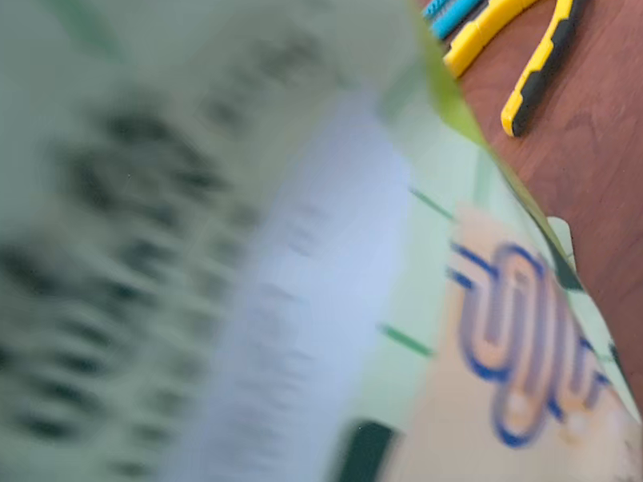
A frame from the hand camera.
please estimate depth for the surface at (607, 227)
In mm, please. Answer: 227 mm
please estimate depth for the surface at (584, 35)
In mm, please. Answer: 290 mm
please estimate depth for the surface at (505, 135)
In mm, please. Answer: 286 mm
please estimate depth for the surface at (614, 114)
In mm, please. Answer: 253 mm
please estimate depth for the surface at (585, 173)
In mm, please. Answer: 247 mm
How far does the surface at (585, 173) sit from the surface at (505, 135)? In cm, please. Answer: 5.4 cm
